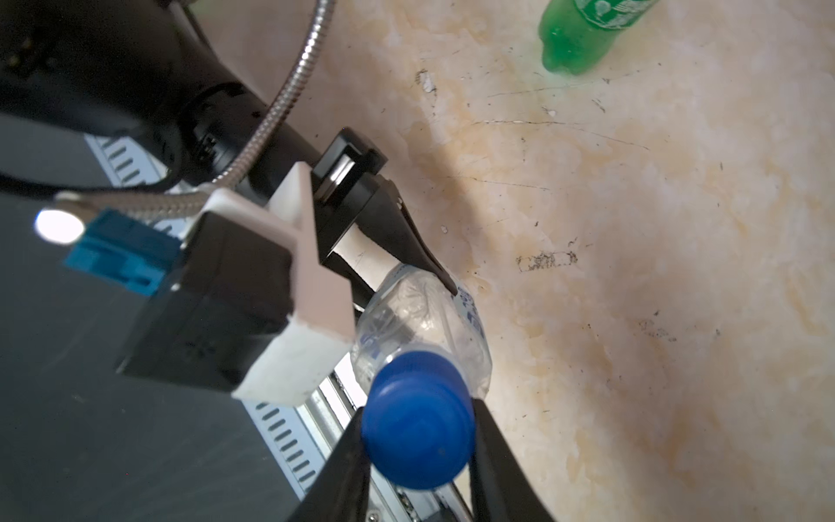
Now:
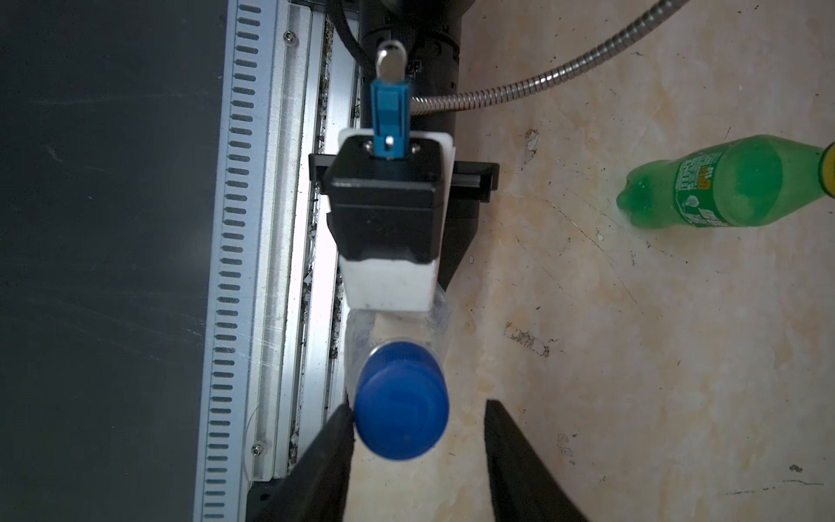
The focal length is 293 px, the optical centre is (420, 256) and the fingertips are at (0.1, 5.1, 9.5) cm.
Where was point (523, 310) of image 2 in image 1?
[524, 236]
